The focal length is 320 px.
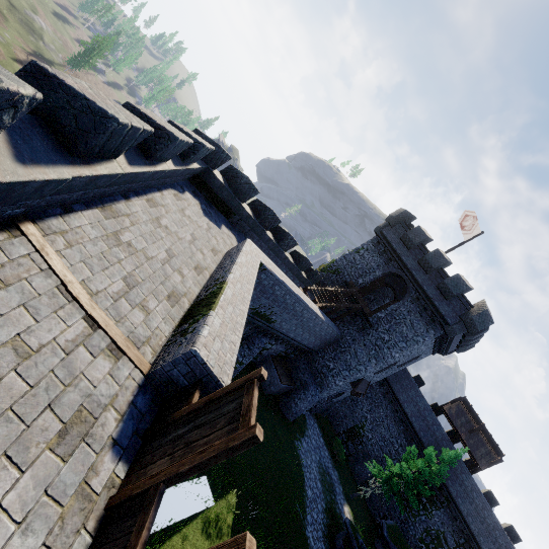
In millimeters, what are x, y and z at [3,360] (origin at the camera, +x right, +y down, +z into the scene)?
(-2921, 916, 3554)

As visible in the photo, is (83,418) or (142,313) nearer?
(83,418)

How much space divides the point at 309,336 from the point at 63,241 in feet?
65.6

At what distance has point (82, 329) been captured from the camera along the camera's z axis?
185 inches

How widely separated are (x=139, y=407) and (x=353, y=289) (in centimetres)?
2292

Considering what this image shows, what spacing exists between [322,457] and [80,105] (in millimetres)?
30655

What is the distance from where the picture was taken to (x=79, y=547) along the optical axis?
332cm

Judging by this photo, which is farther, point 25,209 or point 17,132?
point 25,209

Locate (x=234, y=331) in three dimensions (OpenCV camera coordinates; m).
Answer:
(-0.84, 1.19, 6.88)

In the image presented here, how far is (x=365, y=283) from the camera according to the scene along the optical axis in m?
28.2

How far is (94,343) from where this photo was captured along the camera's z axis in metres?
4.75

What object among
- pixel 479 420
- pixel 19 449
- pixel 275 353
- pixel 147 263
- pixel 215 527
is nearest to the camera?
pixel 19 449

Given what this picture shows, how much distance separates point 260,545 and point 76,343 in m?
15.3

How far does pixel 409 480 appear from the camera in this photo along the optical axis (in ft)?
90.3

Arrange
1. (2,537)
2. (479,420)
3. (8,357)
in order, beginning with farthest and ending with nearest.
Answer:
(479,420)
(8,357)
(2,537)

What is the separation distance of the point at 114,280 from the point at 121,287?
17 centimetres

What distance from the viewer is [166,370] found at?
17.3ft

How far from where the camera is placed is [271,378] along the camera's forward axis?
2460cm

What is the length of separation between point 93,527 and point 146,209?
6.85m

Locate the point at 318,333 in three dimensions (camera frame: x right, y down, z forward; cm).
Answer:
(323, 429, 2385)

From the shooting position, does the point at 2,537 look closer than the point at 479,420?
Yes

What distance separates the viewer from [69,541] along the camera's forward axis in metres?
3.29

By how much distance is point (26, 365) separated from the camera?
3.74m
